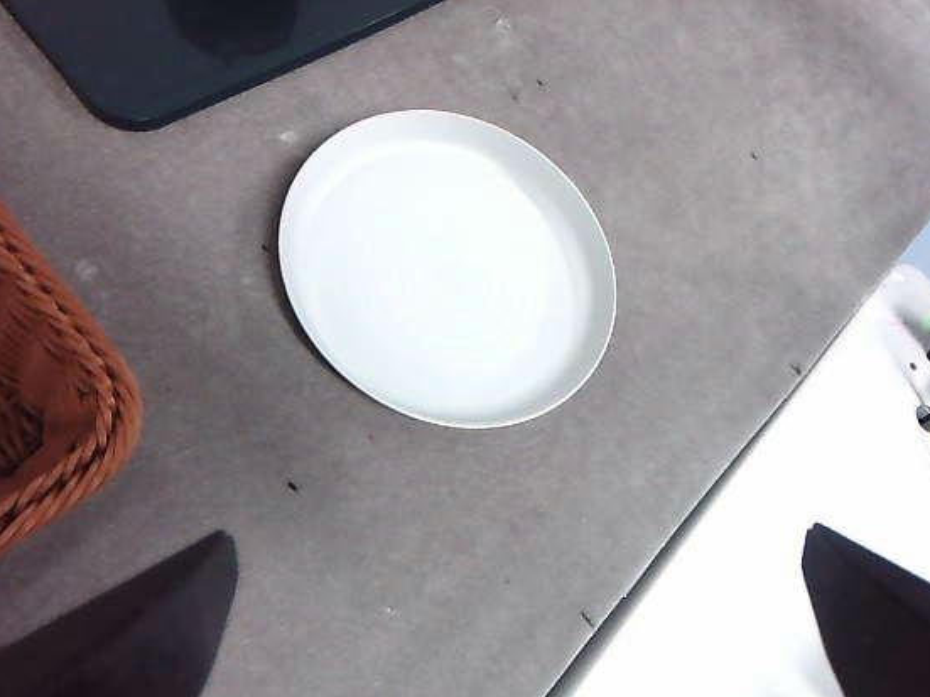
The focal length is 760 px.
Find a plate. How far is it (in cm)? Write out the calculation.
Position in the image: (446, 265)
Endpoints: (304, 162), (589, 376)
Apparent size = √((589 - 304)² + (376 - 162)²) = 356 px
True size ≈ 19.0 cm
Depth = focal length × true size / apparent size = 760 × 19.0 / 356 = 40.6 cm
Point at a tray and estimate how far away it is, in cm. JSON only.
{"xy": [124, 44], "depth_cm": 39.3}
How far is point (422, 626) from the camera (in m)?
0.358
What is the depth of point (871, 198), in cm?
58.7
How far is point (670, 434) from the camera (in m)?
0.445
